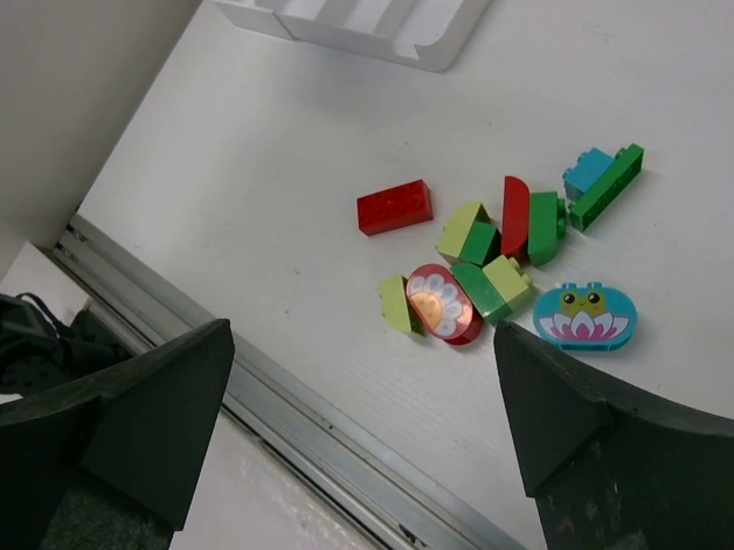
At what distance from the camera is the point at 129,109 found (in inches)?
27.00

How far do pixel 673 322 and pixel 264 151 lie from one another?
0.418m

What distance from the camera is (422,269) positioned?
1.157ft

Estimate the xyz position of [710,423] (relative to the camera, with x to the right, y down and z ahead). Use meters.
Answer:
(0.053, 0.023, 0.068)

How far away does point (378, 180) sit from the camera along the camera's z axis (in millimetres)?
432

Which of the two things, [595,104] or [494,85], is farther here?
[494,85]

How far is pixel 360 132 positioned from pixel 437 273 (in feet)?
0.622

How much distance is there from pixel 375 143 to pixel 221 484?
344 millimetres

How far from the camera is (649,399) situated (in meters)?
0.083

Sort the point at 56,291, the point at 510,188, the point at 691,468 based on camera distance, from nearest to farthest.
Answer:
the point at 691,468 → the point at 510,188 → the point at 56,291

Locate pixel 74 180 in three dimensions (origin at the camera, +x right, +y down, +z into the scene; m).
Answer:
(-0.425, -0.138, 0.671)

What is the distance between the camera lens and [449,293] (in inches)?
13.27

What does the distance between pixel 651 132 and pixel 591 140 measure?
41mm

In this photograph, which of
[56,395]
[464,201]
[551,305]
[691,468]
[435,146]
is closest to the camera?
[691,468]

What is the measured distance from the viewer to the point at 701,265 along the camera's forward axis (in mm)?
297

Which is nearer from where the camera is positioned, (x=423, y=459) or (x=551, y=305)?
(x=551, y=305)

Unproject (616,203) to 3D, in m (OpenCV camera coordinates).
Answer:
(0.185, -0.053, 0.332)

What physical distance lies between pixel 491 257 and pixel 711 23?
0.245m

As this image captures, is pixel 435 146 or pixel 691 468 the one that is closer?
pixel 691 468

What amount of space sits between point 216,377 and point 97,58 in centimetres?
67.6

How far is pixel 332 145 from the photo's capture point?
18.45 inches

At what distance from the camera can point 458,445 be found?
33.5 centimetres

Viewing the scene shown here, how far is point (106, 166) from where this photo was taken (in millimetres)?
642
